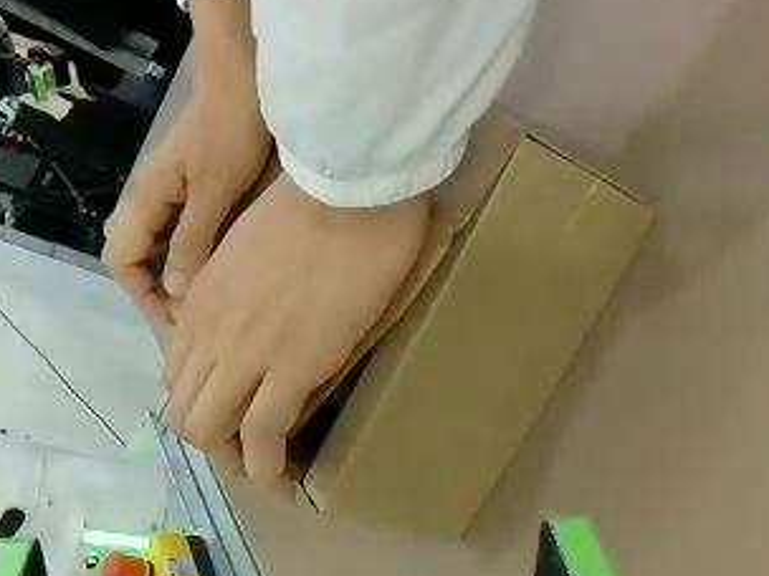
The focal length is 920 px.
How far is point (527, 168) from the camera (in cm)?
34.6
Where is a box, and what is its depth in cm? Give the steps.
Position in the image: (418, 430)
Edges: (358, 517), (574, 160)
Span in pixels = sqrt((574 - 358)^2 + (517 - 160)^2) = 417 px
Real span: about 17.8 cm
Distance = focal length * real span / span in pixels = 920 * 17.8 / 417 = 39.3 cm
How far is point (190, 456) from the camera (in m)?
0.997
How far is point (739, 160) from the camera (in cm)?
34.5
